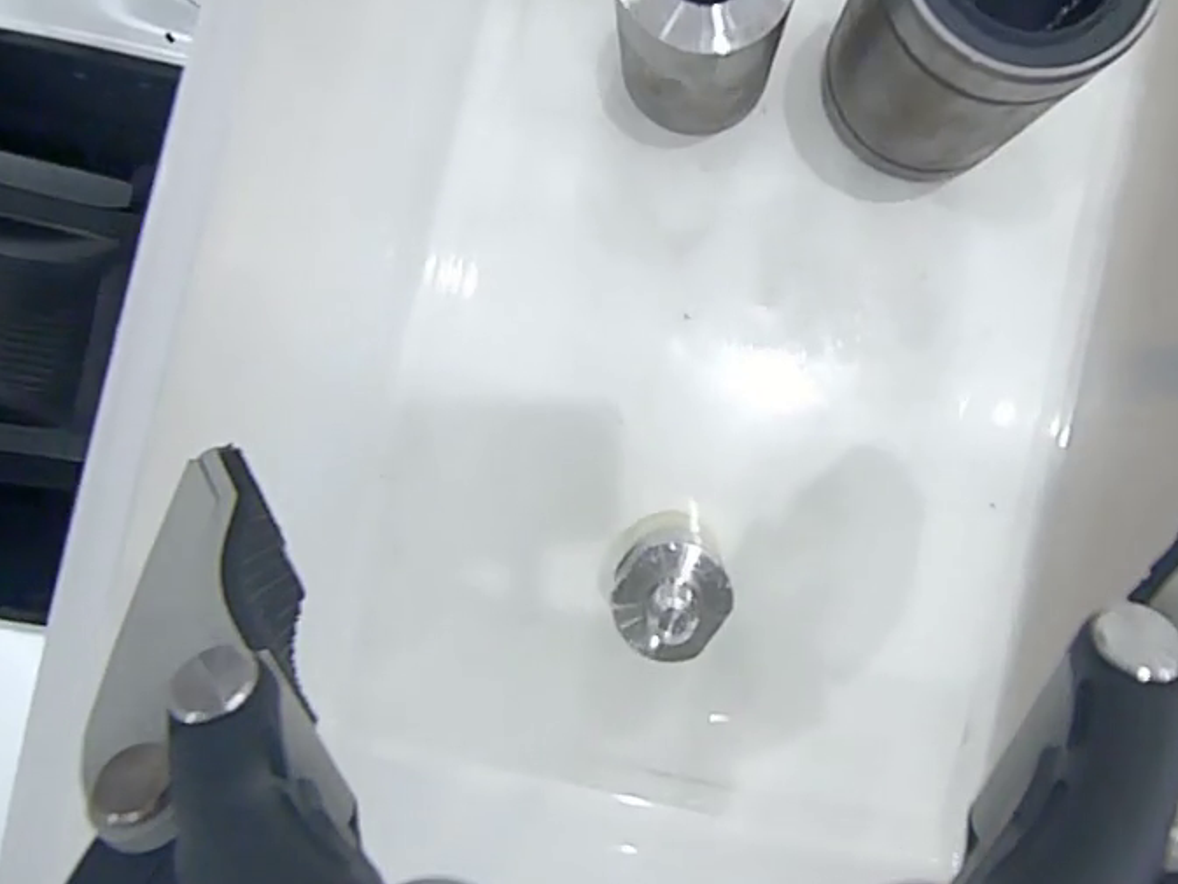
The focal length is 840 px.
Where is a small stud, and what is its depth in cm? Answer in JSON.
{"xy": [671, 599], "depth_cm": 16.8}
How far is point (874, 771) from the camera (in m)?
0.218
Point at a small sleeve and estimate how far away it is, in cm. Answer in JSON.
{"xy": [702, 4], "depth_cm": 17.5}
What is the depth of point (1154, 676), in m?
0.080
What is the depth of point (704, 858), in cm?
21.6
